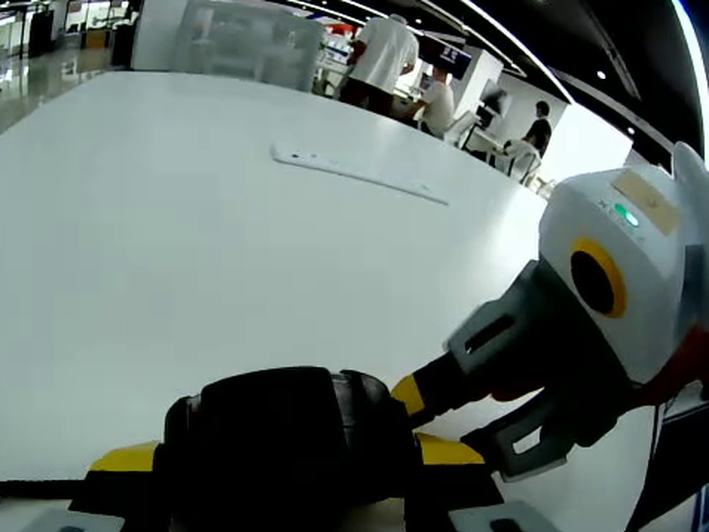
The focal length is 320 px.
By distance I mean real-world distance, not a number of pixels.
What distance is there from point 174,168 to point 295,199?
127 mm

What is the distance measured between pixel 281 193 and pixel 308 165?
0.298ft

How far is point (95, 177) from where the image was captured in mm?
214

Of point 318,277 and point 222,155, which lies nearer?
point 318,277

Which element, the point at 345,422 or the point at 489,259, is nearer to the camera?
the point at 345,422

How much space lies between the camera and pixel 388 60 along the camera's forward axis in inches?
85.08

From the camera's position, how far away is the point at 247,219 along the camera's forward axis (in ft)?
0.811

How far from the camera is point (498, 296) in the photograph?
319mm

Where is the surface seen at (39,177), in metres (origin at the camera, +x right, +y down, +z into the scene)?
(-0.299, -0.098, 0.183)

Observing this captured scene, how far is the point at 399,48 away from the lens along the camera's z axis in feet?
6.967

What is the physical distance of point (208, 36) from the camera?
30.44 inches

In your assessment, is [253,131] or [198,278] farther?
[253,131]

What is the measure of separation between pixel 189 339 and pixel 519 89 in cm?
643.9

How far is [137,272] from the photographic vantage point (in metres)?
0.166

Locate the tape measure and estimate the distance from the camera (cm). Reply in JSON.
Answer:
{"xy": [286, 427], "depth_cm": 6.6}

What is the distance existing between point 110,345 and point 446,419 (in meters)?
0.205

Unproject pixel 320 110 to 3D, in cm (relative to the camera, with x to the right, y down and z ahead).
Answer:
(-6.3, -34.3, 63.5)

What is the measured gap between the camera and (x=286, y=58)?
0.917 meters
